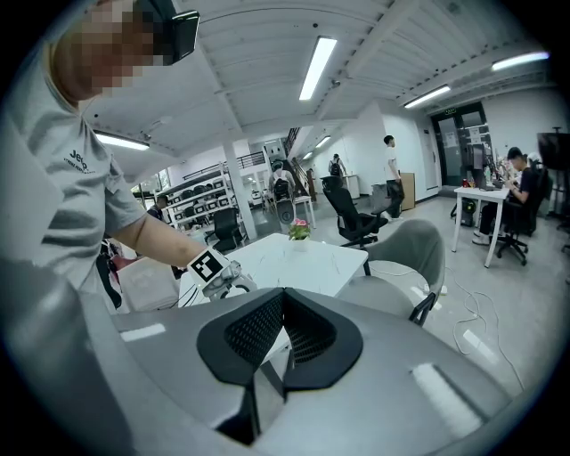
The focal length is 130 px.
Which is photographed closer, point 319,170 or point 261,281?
point 261,281

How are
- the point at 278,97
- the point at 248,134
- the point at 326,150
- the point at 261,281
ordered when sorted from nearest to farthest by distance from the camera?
the point at 261,281 < the point at 278,97 < the point at 248,134 < the point at 326,150

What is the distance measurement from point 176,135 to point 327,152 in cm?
510.0

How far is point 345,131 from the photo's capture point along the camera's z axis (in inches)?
146.53

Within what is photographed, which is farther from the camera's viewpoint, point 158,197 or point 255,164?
point 255,164

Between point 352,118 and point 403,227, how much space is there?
4015 millimetres

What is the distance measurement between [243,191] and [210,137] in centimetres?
171.5

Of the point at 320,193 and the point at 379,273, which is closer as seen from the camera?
the point at 379,273

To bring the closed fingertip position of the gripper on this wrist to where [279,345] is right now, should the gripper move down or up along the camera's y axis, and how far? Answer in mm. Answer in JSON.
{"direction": "down", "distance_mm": 228}

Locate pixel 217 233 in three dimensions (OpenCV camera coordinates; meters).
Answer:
(-1.307, 0.250, 2.520)

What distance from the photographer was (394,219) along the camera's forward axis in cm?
237.6

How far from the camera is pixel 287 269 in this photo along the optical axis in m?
0.55

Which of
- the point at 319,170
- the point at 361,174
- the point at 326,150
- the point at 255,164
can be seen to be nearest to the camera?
the point at 361,174

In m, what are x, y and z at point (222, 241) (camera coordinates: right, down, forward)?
(-1.202, 0.404, 2.495)

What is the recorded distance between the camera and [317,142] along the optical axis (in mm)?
4706

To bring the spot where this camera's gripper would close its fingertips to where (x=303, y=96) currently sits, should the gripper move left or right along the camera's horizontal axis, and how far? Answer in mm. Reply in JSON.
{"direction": "right", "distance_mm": 314}

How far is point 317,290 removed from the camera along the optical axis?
15.26 inches

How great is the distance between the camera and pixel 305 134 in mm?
3957

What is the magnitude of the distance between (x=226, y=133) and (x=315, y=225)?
3.28m

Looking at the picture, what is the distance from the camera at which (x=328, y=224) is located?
3.18 meters

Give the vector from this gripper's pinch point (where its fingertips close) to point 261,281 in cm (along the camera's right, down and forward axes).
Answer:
(-8.1, 18.7, 39.7)

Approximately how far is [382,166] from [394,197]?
94.7 cm

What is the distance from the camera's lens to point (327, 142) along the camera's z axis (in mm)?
4821

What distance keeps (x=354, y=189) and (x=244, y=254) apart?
4310 millimetres

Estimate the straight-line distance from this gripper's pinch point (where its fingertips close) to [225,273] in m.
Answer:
0.20

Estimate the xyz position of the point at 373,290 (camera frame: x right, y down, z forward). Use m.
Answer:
(0.520, 0.404, 0.648)

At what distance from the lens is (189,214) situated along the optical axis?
9.854 ft
